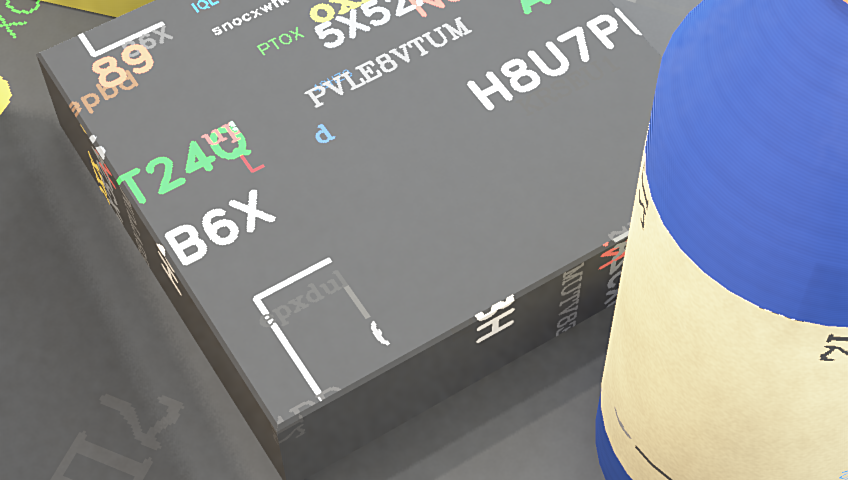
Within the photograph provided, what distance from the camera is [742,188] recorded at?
8.01 inches

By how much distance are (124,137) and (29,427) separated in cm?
6.2

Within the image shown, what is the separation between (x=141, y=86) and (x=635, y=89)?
10.3 cm

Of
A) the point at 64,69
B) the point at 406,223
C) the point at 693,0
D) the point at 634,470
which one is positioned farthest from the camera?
the point at 693,0

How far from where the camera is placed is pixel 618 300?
26.6cm

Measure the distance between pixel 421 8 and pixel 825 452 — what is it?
137 mm

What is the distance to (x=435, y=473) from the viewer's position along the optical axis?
30.3 centimetres

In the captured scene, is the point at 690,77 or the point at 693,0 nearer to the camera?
the point at 690,77

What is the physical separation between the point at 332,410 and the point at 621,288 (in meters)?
0.06

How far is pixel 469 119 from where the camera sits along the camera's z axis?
12.49 inches

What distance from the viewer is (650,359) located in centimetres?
25.1

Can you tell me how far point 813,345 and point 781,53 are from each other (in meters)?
0.05

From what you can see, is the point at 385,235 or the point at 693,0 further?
the point at 693,0

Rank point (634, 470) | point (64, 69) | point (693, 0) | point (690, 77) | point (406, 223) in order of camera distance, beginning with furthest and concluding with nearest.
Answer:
point (693, 0), point (64, 69), point (406, 223), point (634, 470), point (690, 77)

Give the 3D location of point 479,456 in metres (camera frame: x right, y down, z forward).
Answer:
(0.011, 0.043, 0.305)

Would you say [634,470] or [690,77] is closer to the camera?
[690,77]

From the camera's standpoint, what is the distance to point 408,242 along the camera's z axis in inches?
11.84

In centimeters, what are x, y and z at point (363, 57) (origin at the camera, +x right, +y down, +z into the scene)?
(-1.3, -3.9, 32.7)

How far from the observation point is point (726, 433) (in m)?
0.25

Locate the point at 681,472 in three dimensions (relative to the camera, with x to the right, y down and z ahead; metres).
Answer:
(0.045, 0.040, 0.267)

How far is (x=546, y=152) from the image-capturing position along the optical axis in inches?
12.30

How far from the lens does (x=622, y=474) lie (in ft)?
0.95

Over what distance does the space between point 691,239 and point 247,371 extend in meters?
0.10
